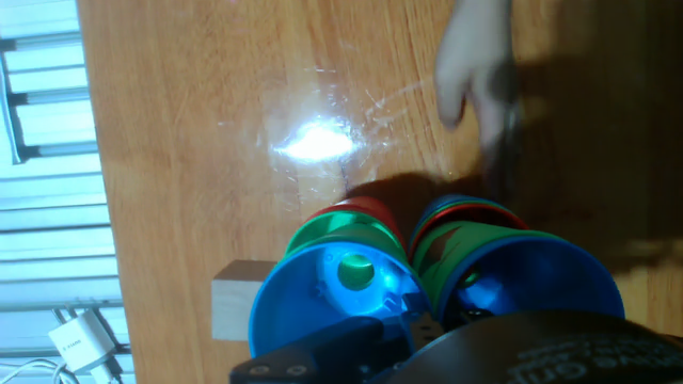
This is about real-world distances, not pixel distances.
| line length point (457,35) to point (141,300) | 13.4 inches. |
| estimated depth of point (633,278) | 15.3 inches. |
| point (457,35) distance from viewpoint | 13.1 inches. |
